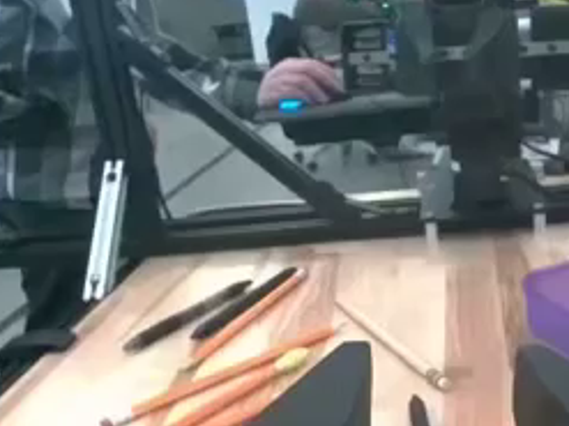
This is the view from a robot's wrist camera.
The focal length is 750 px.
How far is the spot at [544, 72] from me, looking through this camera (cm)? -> 58.3 centimeters.
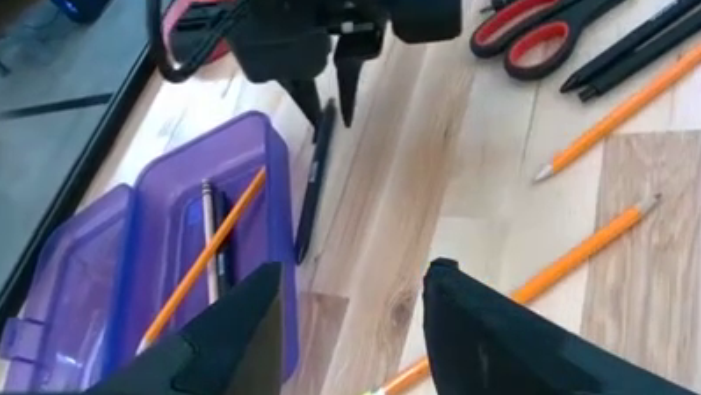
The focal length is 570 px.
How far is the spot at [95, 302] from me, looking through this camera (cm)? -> 47.1 centimeters.
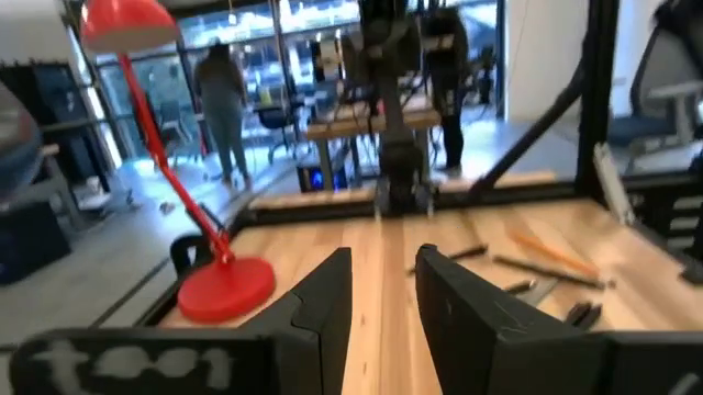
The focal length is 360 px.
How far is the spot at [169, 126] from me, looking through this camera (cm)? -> 431.9 centimeters.
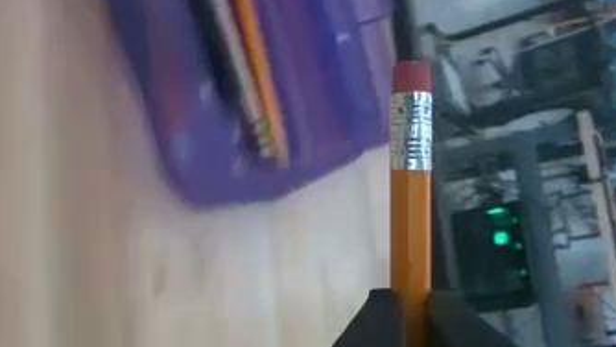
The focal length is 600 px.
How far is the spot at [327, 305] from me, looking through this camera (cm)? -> 34.9 centimeters.
